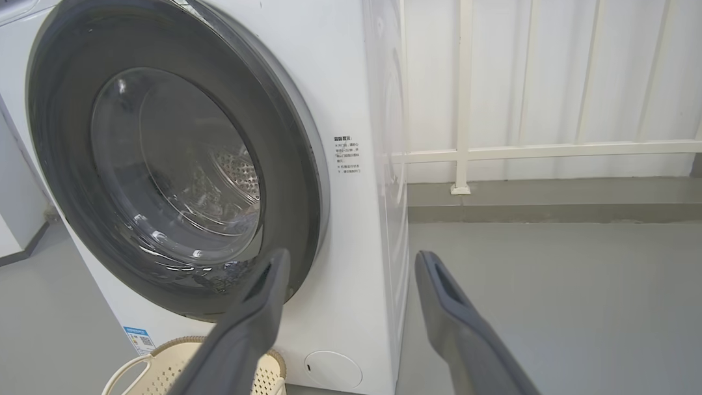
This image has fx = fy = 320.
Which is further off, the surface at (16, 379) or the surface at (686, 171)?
surface at (686, 171)

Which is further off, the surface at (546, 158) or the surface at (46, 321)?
surface at (546, 158)

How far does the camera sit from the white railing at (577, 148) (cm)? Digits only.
98.9

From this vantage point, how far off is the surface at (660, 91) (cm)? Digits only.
91.8

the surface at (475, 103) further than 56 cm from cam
yes

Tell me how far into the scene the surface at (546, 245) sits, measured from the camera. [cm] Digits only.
91.7

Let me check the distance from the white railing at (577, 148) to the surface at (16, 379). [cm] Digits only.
161.0

